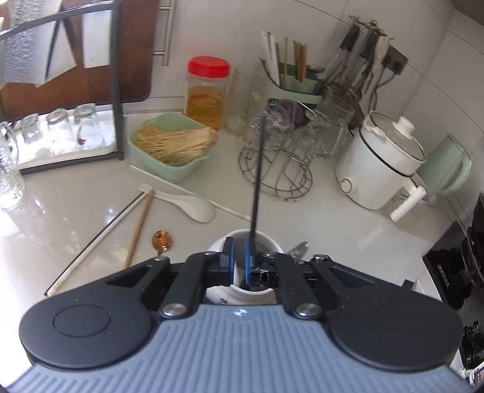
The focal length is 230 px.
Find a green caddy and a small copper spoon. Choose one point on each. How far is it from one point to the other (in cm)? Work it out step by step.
Green caddy: pixel (296, 84), depth: about 49.7 cm
Small copper spoon: pixel (162, 240), depth: about 30.8 cm
Offset in the image plane: about 41.0 cm
Depth offset = 49.7 - 30.8 = 18.9 cm
Total distance = sqrt(offset in the image plane^2 + depth offset^2) = sqrt(41.0^2 + 18.9^2) = 45.1 cm
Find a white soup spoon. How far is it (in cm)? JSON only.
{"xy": [187, 205], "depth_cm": 35.2}
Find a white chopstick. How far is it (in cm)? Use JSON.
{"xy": [99, 235], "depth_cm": 28.7}
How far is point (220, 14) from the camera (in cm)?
37.5
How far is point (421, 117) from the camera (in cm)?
77.0
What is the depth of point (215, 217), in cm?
36.9
